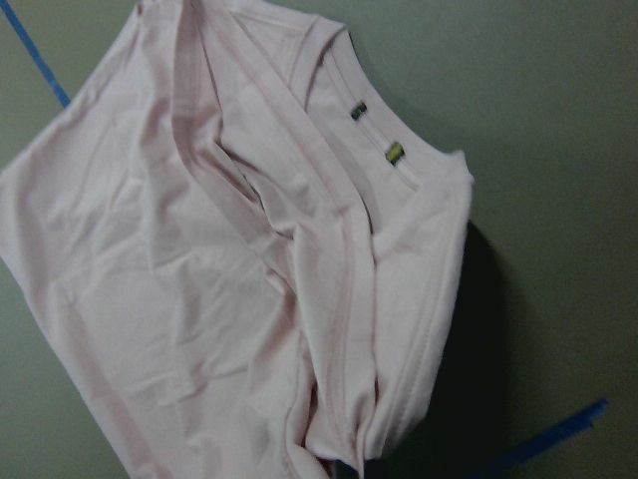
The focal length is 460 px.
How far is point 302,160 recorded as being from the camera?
1.082ft

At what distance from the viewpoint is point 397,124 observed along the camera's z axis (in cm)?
31.1

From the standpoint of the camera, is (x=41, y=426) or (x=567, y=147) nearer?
(x=567, y=147)

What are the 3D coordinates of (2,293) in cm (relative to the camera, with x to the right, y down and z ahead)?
(-30.9, 5.4, 44.7)

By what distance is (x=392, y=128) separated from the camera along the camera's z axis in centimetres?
31.3

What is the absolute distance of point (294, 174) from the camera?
331 mm

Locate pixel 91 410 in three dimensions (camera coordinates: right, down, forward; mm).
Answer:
(-204, 154, 410)

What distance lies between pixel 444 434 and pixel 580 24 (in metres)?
0.268

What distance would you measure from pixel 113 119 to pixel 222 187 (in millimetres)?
126

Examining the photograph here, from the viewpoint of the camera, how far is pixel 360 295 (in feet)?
0.918

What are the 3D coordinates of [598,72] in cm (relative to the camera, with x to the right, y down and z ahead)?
(16.4, -9.8, 27.1)

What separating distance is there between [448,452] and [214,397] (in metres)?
0.177

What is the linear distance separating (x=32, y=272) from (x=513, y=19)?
1.473 feet

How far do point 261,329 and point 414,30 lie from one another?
23.5 cm

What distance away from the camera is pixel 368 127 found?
319 millimetres

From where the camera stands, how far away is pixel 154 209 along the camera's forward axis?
37.9 centimetres

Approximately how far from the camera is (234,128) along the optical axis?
1.160 ft

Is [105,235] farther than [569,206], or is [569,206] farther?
[105,235]

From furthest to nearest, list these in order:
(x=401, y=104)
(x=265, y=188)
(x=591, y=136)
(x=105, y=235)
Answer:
(x=105, y=235), (x=265, y=188), (x=401, y=104), (x=591, y=136)

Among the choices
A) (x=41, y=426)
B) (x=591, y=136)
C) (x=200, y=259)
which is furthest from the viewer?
(x=41, y=426)

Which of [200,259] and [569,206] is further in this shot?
[200,259]

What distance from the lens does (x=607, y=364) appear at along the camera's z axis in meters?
0.269

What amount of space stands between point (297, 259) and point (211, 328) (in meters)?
0.105
